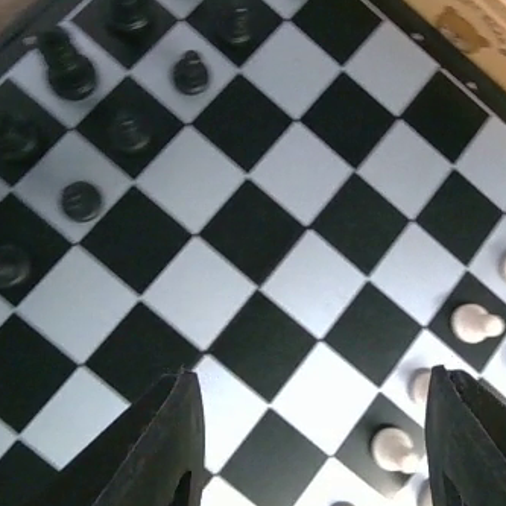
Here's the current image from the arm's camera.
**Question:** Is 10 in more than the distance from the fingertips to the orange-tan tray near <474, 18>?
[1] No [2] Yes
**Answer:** [2] Yes

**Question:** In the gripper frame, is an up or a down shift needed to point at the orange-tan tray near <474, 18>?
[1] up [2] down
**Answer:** [1] up

